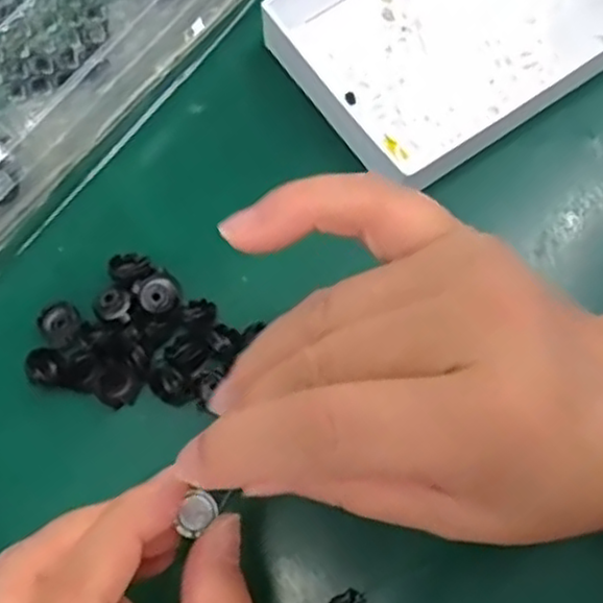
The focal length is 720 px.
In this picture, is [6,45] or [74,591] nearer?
[74,591]

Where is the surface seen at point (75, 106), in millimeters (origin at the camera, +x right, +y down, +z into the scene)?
(-92, -79, 301)

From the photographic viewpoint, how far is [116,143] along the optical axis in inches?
12.39

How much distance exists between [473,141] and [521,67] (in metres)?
0.052

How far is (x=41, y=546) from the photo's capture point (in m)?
0.174

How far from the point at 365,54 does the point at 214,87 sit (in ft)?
0.224

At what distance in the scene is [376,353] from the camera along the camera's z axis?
0.154 metres

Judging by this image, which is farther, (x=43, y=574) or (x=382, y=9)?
(x=382, y=9)

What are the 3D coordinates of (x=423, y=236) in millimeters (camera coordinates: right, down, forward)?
(30, -16, 173)

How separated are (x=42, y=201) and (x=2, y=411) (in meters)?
0.087

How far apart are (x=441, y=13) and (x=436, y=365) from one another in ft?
0.761

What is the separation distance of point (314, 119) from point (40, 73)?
0.114 m

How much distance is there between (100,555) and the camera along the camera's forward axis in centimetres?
16.5

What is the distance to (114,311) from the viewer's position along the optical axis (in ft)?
0.922

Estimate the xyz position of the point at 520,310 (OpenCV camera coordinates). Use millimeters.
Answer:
(47, 2, 153)

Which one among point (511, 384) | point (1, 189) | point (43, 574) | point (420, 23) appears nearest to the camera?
point (511, 384)

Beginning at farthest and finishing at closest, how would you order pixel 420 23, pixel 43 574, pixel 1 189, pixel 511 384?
1. pixel 420 23
2. pixel 1 189
3. pixel 43 574
4. pixel 511 384

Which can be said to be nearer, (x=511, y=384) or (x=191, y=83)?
(x=511, y=384)

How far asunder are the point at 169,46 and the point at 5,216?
0.102 m

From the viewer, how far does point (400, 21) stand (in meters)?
0.328

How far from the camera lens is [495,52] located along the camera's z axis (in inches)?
12.57

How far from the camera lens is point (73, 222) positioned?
303mm

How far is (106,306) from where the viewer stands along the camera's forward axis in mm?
280
